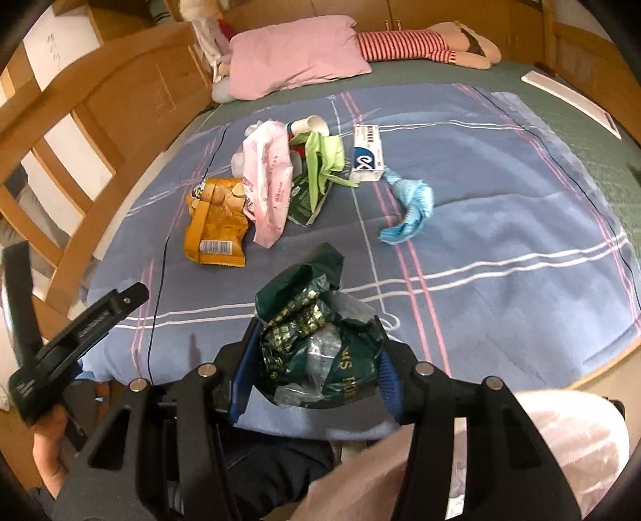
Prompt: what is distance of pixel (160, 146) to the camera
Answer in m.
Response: 0.580 metres

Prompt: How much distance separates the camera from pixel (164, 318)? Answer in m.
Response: 0.268 metres

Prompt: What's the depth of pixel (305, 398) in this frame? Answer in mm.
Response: 96 millimetres

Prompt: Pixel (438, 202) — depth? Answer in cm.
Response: 26.5 centimetres

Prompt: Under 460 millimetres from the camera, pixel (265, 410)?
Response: yep

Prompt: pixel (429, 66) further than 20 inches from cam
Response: yep

